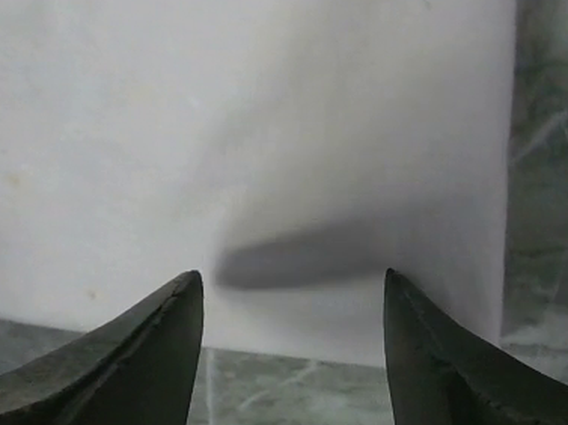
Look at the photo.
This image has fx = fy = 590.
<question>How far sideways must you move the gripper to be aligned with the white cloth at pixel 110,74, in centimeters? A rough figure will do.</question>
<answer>5 to the left</answer>
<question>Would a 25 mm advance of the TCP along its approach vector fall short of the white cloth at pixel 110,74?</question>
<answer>yep</answer>
